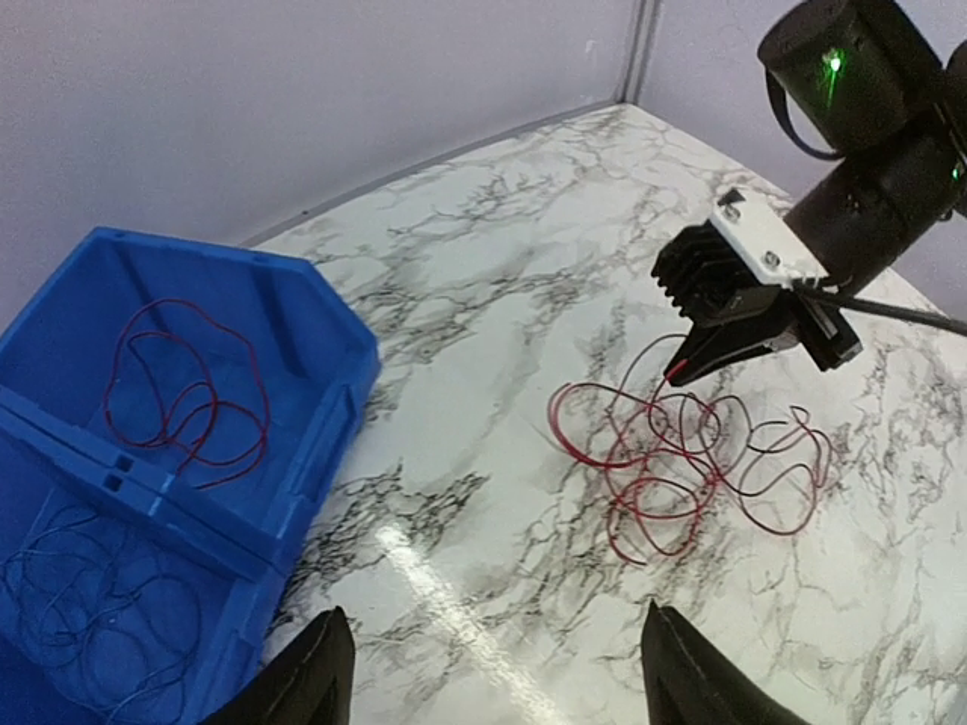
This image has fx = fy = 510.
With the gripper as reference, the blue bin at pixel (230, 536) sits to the left.
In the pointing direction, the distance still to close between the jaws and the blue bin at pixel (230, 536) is 0.096 metres.
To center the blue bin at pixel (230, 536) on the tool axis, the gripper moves 0.125 metres left and 0.070 metres down.
